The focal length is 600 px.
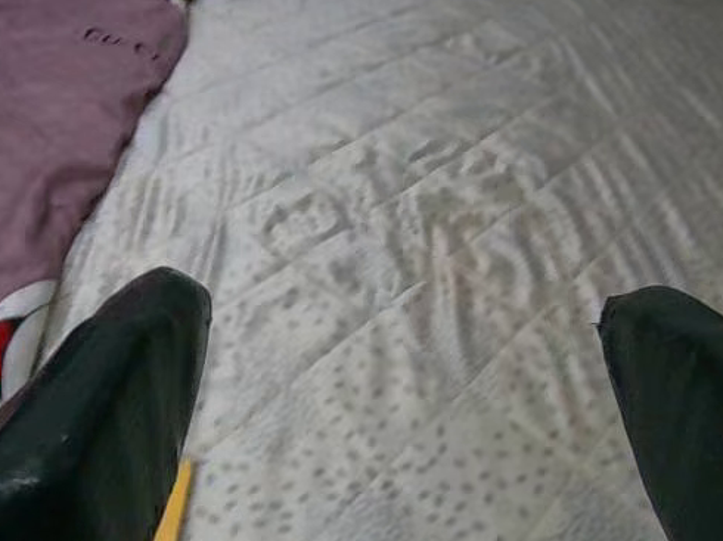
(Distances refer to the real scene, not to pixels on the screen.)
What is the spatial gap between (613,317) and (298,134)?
0.59m

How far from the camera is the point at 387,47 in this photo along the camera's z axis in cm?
81.8

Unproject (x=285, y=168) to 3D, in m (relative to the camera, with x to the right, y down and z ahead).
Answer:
(-0.078, -0.103, 0.614)

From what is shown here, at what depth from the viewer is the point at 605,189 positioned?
25.44 inches

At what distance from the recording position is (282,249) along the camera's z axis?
533mm

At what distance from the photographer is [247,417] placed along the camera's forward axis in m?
0.42

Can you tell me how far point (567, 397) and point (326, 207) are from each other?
276 millimetres

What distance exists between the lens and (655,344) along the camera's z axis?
8.5cm

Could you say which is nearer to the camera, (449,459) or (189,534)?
(189,534)

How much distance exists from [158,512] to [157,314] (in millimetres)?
28

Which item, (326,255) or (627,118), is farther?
(627,118)

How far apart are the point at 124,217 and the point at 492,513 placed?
1.287ft

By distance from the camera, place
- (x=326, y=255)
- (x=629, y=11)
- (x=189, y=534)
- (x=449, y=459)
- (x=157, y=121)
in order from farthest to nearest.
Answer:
(x=629, y=11)
(x=157, y=121)
(x=326, y=255)
(x=449, y=459)
(x=189, y=534)

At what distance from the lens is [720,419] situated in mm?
71

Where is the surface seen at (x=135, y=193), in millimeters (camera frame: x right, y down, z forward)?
(-213, -72, 564)

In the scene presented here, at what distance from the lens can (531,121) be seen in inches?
28.60

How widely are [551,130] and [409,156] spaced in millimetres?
192

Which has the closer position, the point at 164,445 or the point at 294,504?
the point at 164,445

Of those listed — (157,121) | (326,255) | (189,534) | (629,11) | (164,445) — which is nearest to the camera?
(164,445)

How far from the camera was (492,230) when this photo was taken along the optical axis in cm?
58.0

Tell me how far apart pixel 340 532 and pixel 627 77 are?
0.74m

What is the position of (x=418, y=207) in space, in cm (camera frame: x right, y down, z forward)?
(5.6, -6.2, 59.4)

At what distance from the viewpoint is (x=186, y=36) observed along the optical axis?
77.5 centimetres
